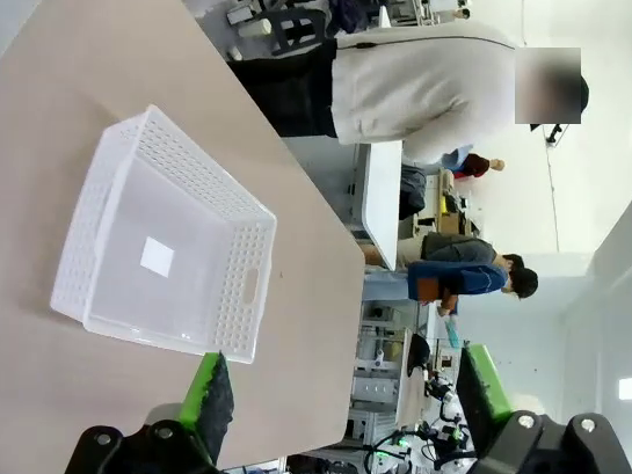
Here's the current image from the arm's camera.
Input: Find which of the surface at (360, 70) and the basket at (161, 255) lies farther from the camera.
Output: the surface at (360, 70)
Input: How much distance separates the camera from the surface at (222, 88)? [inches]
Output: 23.1 in
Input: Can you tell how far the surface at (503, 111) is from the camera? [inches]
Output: 36.3 in
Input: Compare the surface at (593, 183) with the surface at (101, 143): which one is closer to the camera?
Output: the surface at (101, 143)
